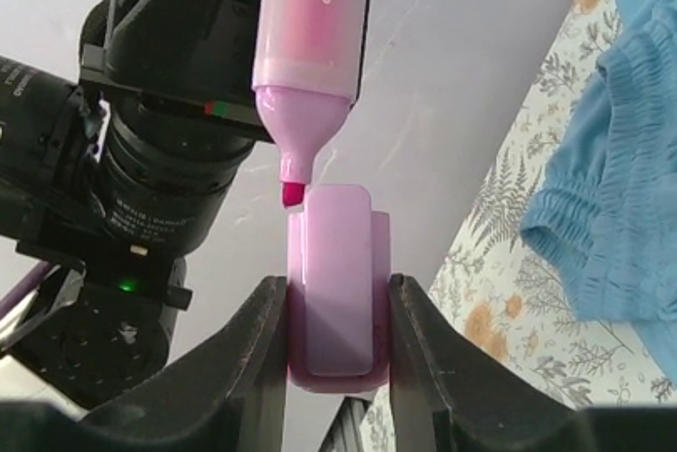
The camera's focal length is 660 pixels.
[request] What gripper opening do I need for the pink-capped highlighter at pixel 338,240 (centimetres)?
[reply] 2.1
[request] In this picture, how far from the camera is the pink-capped highlighter at pixel 338,240 (centimetres)?
[reply] 14.0
[request] what length is the pink-capped highlighter at pixel 338,240
Use centimetres.
[reply] 4.3
[request] How far is it from the pink bottle at pixel 308,52 over to the pink-capped highlighter at pixel 338,240 (centimetres)?
[reply] 4.0
